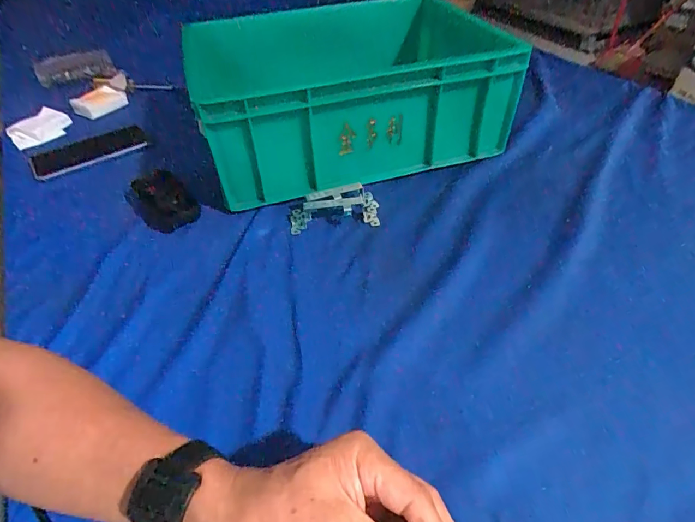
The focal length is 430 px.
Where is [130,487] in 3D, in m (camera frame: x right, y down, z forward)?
(-0.131, 0.136, 0.257)

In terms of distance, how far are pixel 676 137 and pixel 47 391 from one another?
82.0cm

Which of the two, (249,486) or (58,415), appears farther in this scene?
(58,415)

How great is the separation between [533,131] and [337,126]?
31.2 centimetres

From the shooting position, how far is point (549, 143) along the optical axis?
61.6cm

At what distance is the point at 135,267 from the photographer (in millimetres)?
625

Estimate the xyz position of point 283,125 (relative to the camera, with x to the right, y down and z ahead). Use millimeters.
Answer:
(-71, -151, 474)

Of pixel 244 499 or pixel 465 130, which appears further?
pixel 465 130

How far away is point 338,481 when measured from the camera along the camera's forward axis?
9.21 inches

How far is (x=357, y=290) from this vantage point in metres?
0.514

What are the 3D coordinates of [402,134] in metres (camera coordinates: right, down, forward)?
(0.070, -0.160, 0.539)

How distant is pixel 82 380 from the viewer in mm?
311

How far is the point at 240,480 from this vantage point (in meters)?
0.246

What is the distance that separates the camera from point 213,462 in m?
0.261

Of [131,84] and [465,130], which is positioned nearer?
[465,130]

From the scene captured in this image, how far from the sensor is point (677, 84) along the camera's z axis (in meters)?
1.910

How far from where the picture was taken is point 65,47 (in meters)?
0.825

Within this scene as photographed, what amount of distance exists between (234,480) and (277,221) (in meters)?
0.330

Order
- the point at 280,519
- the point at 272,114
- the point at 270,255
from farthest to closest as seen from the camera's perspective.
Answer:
the point at 270,255, the point at 272,114, the point at 280,519

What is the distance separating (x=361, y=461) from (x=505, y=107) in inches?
19.37

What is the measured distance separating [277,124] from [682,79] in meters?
2.209

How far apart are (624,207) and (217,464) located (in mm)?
537

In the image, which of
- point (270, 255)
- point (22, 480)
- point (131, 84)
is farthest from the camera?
point (131, 84)
